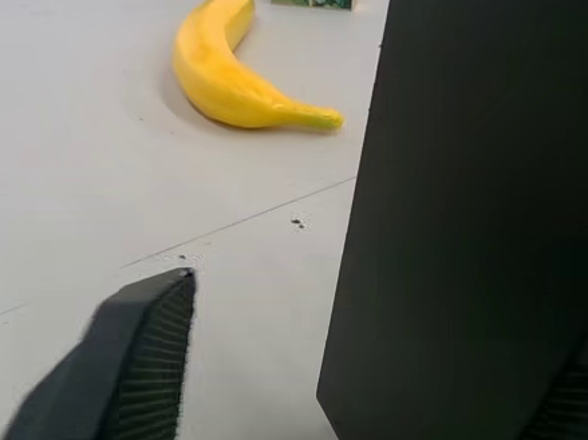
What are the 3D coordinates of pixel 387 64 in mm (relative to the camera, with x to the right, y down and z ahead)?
(16, -26, 91)

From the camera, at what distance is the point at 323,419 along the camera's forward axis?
0.529 feet

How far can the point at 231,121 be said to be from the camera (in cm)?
30.8

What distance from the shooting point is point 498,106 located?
2.79 inches

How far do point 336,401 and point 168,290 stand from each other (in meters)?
0.08

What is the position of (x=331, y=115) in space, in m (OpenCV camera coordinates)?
(0.021, -0.059, 0.299)

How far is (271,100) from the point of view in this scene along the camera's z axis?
0.976ft

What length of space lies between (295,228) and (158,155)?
0.325 feet

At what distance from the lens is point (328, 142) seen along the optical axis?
0.991ft

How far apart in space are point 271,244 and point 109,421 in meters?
0.18

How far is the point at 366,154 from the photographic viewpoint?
0.10 m

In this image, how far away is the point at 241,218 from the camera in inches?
9.90

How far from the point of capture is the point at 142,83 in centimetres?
36.5

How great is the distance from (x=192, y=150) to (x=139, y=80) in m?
0.10

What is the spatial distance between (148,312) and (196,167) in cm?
21.9

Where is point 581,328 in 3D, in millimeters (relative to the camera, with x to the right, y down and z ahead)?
(38, 14, 70)

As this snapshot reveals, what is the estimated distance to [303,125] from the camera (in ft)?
0.99
